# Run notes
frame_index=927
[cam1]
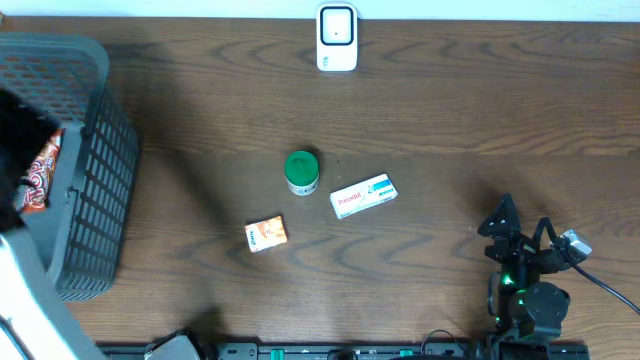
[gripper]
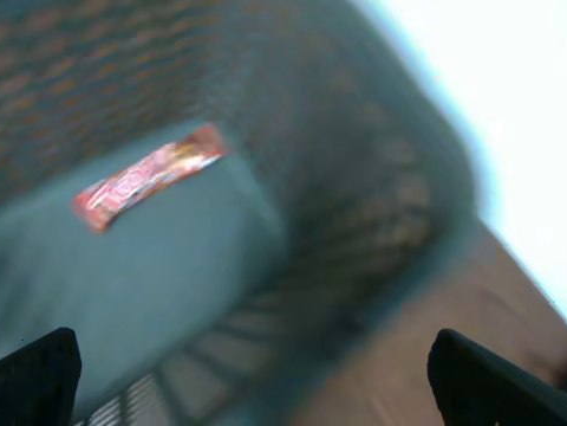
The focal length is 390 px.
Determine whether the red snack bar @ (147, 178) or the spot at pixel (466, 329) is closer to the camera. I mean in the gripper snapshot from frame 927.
the red snack bar @ (147, 178)
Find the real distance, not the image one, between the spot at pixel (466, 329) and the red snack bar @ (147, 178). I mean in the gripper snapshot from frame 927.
about 0.479 meters
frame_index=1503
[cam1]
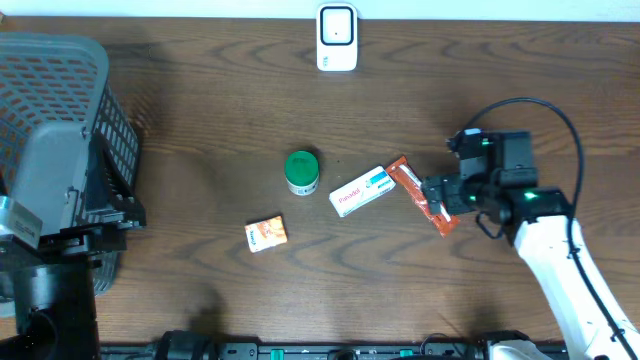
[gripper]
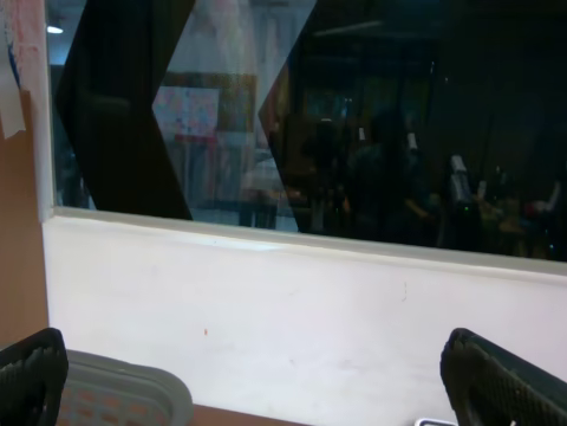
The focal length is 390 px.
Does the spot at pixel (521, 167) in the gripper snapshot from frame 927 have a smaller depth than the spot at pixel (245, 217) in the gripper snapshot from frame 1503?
yes
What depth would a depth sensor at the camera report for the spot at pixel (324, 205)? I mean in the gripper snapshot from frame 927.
about 0.399 meters
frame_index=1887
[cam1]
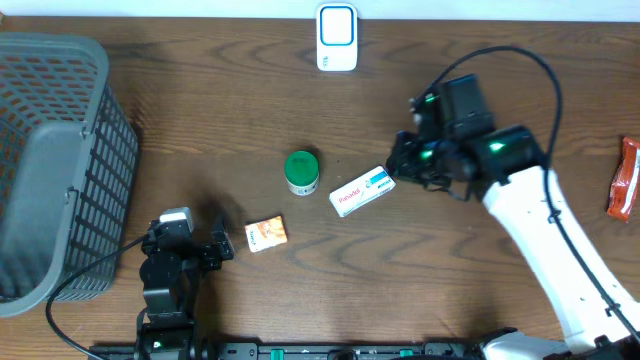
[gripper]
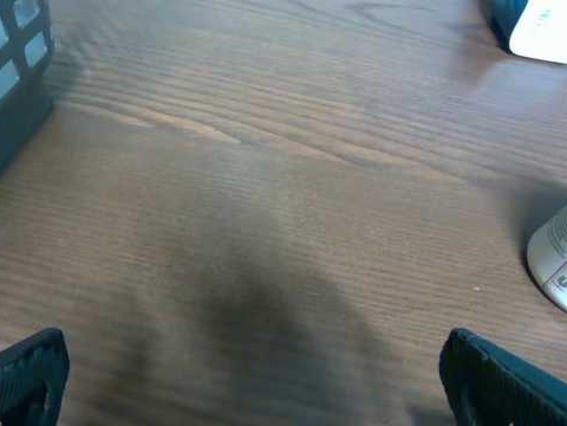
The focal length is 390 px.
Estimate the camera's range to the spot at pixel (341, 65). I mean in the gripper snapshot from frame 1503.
about 0.656 meters
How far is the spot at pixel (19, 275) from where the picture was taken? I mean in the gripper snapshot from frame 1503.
about 0.683 meters
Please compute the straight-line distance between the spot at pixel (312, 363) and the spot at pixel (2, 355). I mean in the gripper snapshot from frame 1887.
about 0.132 meters
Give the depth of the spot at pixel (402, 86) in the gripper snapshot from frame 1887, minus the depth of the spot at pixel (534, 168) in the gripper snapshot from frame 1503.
-0.327 meters
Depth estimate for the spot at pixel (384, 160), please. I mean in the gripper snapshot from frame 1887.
about 0.272 meters
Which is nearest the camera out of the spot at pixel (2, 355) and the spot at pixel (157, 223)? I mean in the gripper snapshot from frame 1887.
the spot at pixel (2, 355)
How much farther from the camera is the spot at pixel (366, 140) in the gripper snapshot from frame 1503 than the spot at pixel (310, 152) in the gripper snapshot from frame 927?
0.298 meters
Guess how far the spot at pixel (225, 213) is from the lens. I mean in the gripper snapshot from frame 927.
about 0.455 meters
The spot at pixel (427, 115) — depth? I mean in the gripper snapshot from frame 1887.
about 0.317 meters
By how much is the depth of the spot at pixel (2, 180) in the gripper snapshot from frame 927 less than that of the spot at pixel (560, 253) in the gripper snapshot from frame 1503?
0.348 meters
